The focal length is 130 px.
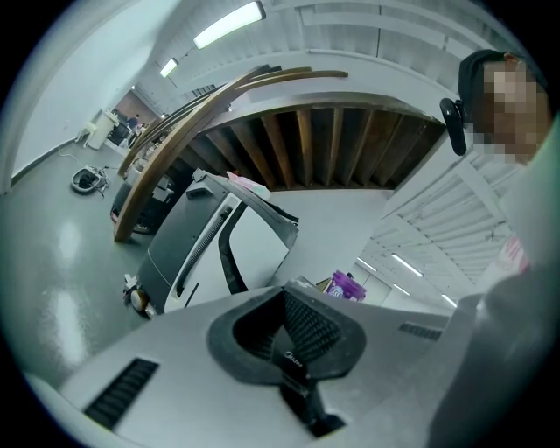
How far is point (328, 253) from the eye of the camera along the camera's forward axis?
1.68 meters

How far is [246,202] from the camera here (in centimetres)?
57.7

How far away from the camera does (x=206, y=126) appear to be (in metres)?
0.95

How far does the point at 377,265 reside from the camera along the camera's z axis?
4103 mm

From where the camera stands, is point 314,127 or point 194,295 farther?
point 314,127

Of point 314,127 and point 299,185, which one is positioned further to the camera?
point 299,185

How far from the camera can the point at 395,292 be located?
4053 millimetres

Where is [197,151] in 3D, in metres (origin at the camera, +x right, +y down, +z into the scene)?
(-0.892, -0.757, 1.170)

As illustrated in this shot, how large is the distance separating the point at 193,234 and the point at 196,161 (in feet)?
4.30

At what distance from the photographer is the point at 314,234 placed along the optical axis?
176.5 cm

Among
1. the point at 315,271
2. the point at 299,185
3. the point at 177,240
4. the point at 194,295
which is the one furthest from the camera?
the point at 299,185

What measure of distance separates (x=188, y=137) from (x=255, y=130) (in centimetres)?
60.8

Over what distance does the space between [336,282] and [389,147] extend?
152.3 cm

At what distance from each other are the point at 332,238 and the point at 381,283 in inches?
200.05

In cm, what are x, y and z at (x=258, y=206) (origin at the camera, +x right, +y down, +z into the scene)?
(-10.3, -7.2, 59.6)

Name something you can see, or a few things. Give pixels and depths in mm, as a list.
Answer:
- white washing machine (210, 245): 539 mm
- tub (347, 286): 458 mm

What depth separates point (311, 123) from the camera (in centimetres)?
99.7

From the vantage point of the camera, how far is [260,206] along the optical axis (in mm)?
605
